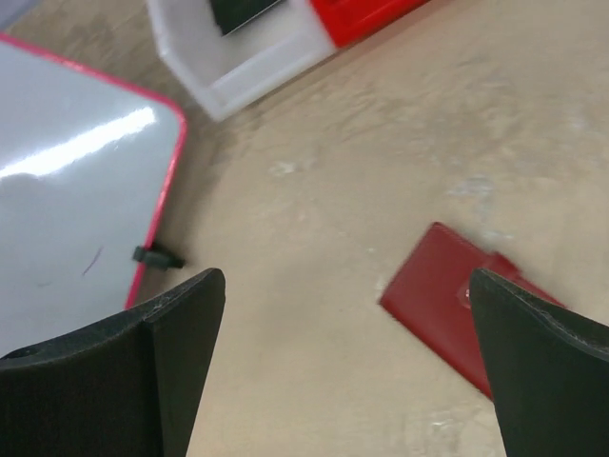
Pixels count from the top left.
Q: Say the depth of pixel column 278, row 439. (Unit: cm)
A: 33.7 centimeters
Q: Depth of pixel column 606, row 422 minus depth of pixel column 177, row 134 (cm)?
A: -30.8 centimeters
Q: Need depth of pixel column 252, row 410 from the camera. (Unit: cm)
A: 35.2 centimeters
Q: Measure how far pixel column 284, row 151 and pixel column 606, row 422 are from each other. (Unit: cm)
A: 32.4 centimeters
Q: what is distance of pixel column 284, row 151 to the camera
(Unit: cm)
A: 36.5 centimeters
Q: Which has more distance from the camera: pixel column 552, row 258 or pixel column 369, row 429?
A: pixel column 369, row 429
